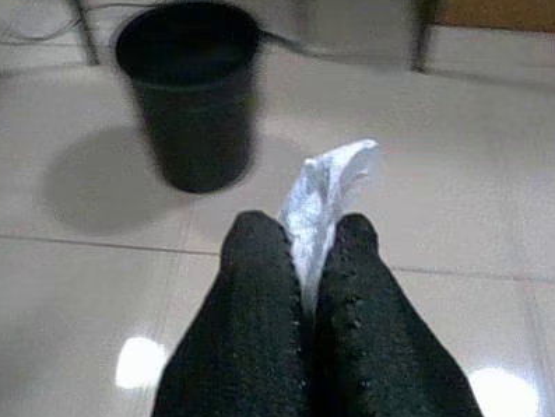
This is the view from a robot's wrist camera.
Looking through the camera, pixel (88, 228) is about 0.946 m away.
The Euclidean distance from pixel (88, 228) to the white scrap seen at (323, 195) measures 0.919 m.
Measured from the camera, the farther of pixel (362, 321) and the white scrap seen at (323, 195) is the white scrap seen at (323, 195).
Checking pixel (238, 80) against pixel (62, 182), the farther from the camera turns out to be pixel (62, 182).
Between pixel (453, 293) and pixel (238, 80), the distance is 0.450 m.
